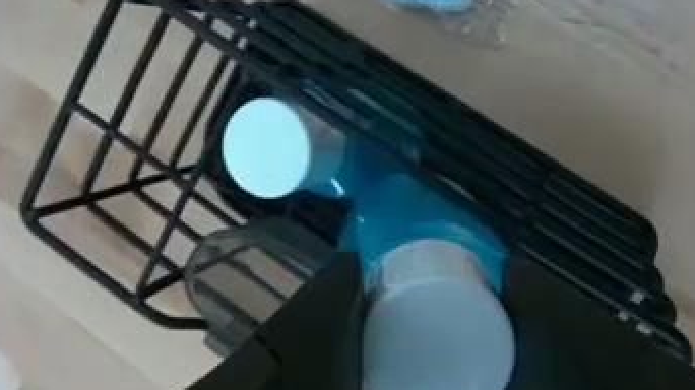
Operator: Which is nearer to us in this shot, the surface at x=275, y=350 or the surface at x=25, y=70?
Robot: surface at x=275, y=350
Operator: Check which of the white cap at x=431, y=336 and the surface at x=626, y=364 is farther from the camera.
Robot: white cap at x=431, y=336
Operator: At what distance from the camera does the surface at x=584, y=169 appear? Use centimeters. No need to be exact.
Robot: 24
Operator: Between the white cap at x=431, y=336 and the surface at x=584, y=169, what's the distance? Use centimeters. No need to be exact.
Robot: 17
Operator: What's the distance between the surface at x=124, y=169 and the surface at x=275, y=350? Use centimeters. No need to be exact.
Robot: 26
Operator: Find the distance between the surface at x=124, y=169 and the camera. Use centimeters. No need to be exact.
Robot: 31
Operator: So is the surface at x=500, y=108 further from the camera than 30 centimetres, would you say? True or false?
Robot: false
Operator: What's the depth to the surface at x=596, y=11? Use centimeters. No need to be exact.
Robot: 23
